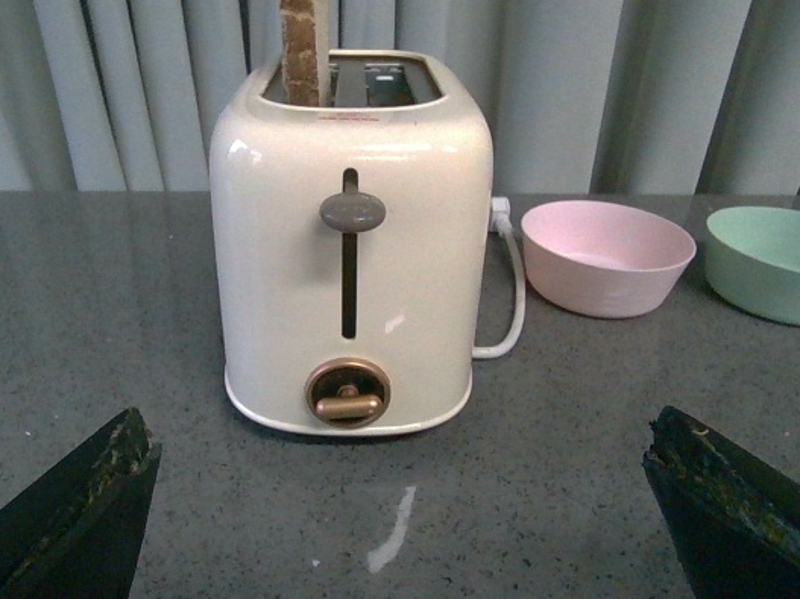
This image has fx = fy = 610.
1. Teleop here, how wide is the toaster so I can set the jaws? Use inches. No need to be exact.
About 5 in
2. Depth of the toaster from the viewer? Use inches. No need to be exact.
About 9 in
